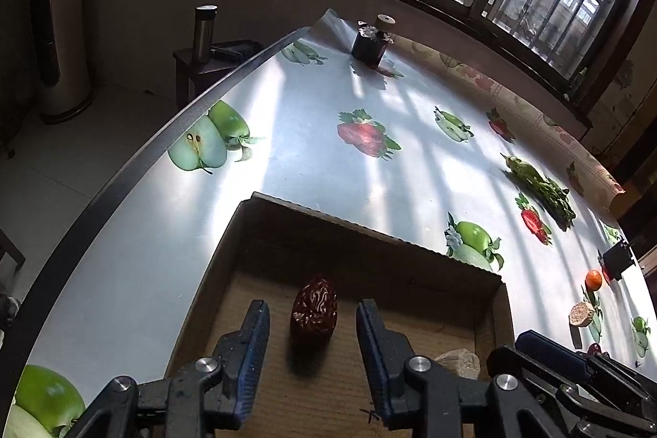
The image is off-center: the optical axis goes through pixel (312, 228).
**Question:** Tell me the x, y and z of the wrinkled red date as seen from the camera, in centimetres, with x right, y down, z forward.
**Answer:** 0.0, 4.6, 15.5

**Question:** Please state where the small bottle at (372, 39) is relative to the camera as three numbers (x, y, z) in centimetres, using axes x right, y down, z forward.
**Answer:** 9.9, -32.0, 41.5

